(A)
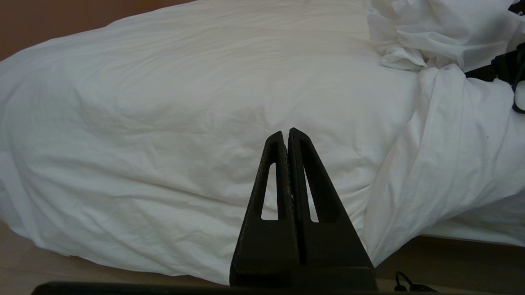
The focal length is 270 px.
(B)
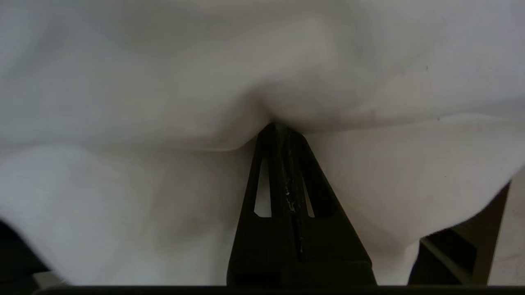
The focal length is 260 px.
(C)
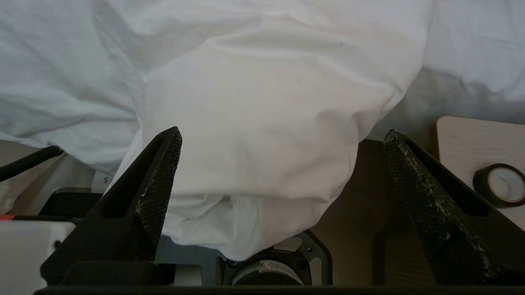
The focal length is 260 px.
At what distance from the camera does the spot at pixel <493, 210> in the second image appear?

26.7 cm.

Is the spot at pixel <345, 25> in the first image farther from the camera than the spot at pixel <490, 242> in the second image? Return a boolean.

True

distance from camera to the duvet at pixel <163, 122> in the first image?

50.0 cm.

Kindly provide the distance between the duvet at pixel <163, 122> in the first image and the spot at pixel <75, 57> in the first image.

30.2 cm.

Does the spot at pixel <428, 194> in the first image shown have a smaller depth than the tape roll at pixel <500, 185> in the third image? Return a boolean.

False

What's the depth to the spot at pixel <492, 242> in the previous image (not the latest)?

27.5 cm.

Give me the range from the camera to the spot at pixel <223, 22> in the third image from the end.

93.1 cm.

